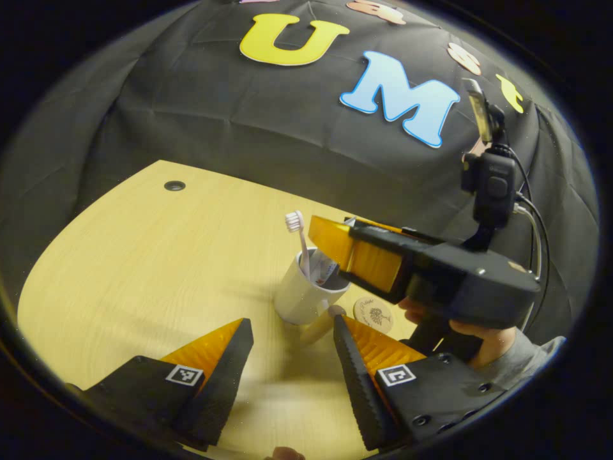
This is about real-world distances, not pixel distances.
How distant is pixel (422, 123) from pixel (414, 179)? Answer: ~9.5 inches
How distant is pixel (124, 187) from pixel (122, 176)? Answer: ~18.7 inches
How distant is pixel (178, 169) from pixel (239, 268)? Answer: ~18.2 inches
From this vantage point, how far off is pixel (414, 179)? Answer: Pixel (414, 179) sits about 25.8 inches away.
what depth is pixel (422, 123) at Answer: Somewhere near 20.9 inches.
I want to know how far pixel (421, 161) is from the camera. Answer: Roughly 24.2 inches.
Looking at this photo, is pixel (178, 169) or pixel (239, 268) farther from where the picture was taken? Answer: Pixel (178, 169), I'd say.
